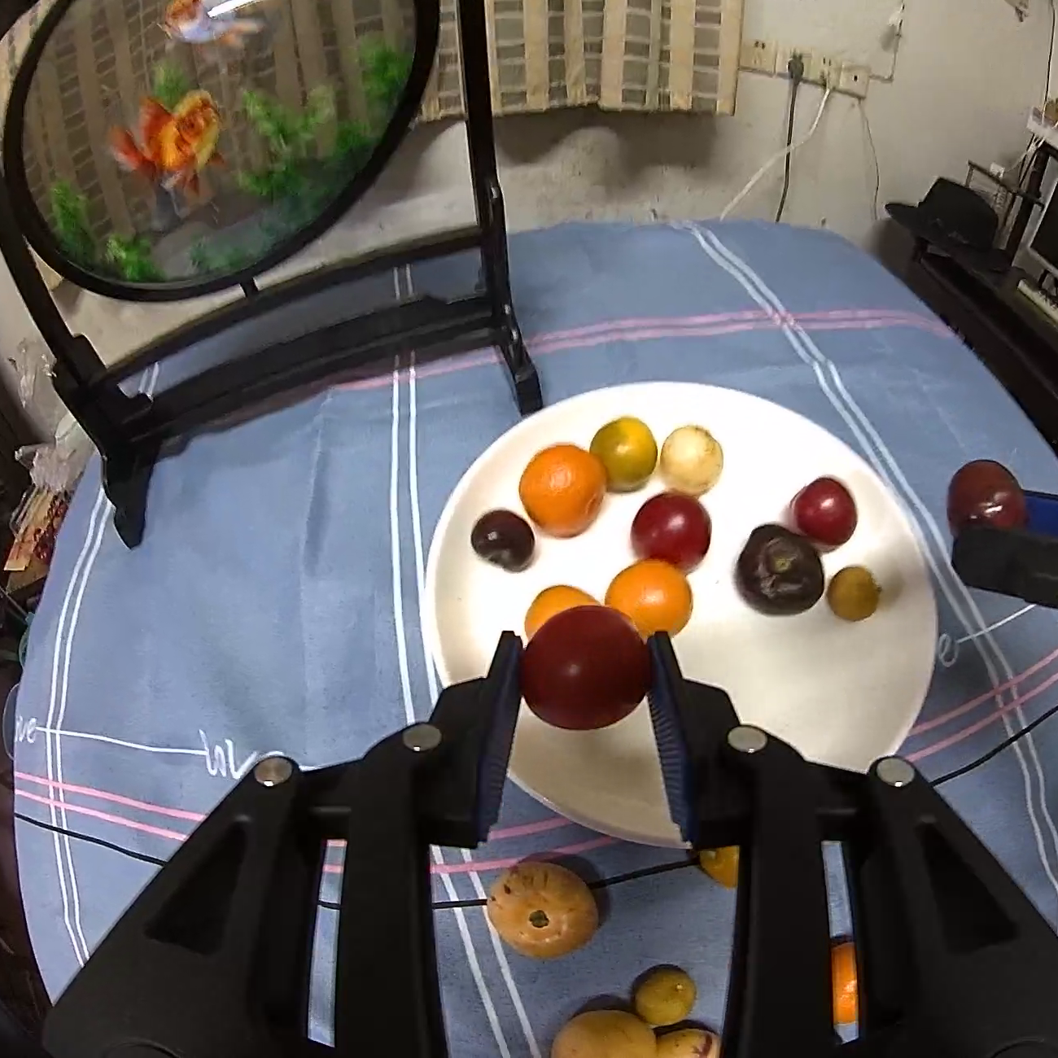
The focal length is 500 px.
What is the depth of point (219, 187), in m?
0.192
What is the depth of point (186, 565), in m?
0.260
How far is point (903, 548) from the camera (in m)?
0.234
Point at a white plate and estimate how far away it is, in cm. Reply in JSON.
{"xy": [841, 688], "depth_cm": 21.3}
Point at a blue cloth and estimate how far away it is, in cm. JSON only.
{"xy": [258, 622], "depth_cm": 23.9}
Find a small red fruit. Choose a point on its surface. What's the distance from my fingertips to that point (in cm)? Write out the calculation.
Where the fingertips would meet: at (580, 646), depth ~ 13.1 cm
Small red fruit: at (670, 526), depth ~ 23.1 cm
Forward = object depth - fingertip depth = 23.1 - 13.1 = 10.0 cm
Right of the fingertips ~ 4.2 cm
Down from the fingertips ~ -3.0 cm
Total distance = sqrt(forward**2 + right**2 + down**2) = sqrt(10.0**2 + 4.2**2 + (-3.0)**2) = 11.3 cm
